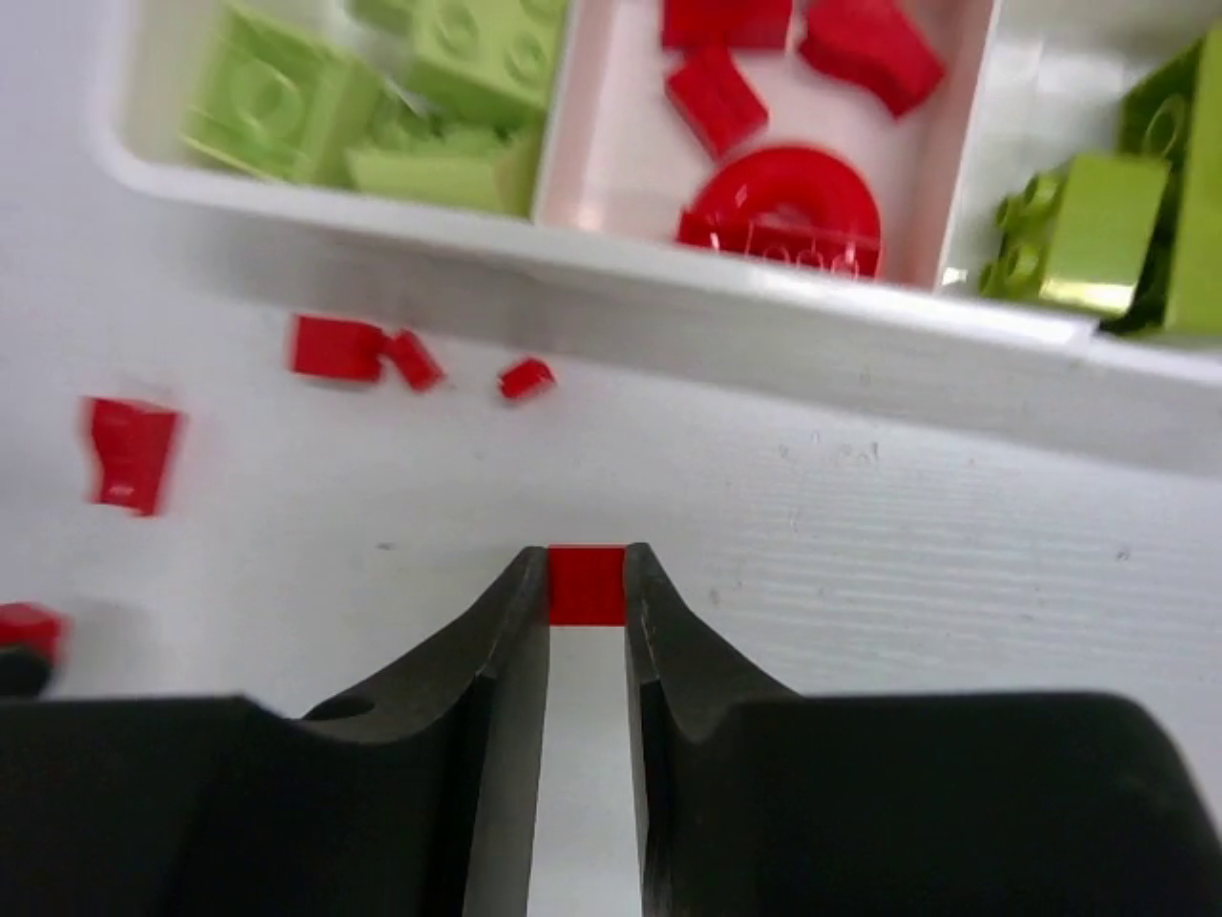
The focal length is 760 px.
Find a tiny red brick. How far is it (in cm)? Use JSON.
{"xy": [711, 94], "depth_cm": 18.5}
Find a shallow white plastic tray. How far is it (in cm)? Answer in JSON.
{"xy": [1041, 71], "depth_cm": 18.6}
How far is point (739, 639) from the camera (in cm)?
20.4
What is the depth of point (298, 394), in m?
0.217
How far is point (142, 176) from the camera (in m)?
0.153
